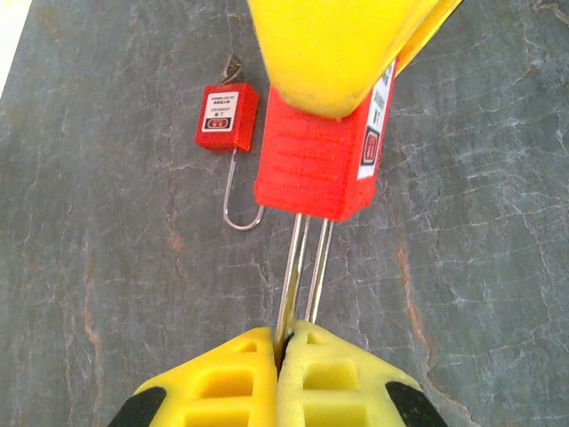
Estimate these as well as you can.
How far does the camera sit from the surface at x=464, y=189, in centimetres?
About 19.2 centimetres

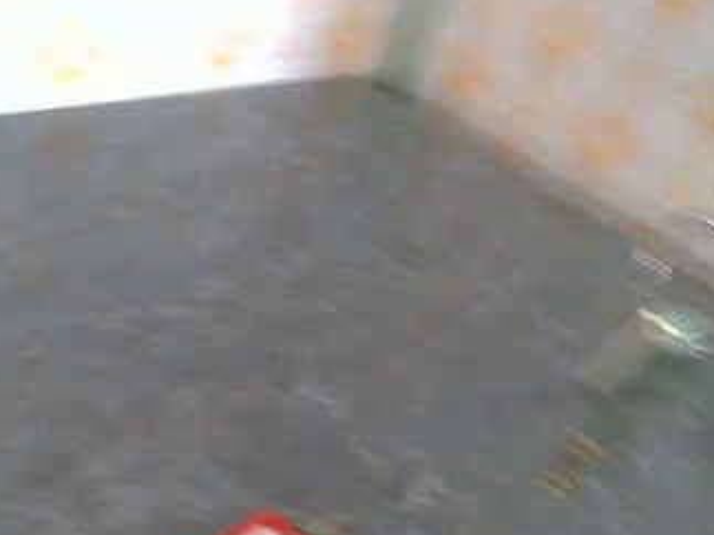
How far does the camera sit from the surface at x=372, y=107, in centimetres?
About 75.3 centimetres

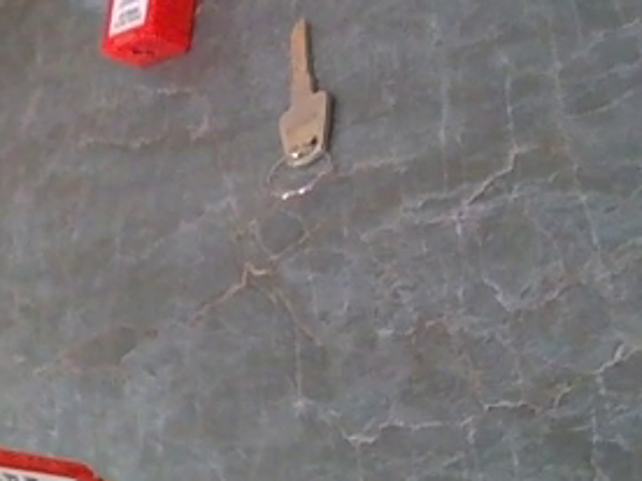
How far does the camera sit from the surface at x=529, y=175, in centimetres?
About 24.0 centimetres

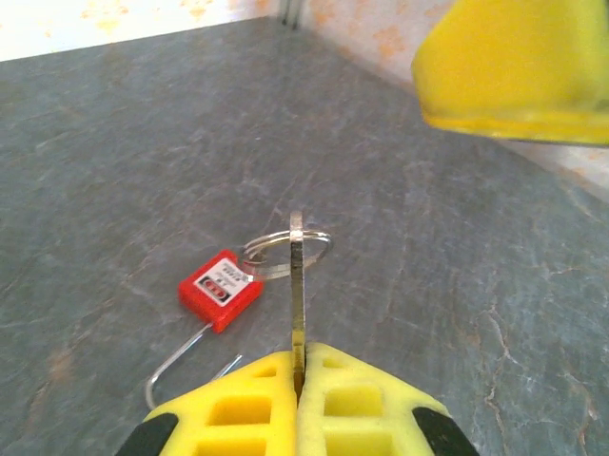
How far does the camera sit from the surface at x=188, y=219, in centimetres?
About 30.9 centimetres

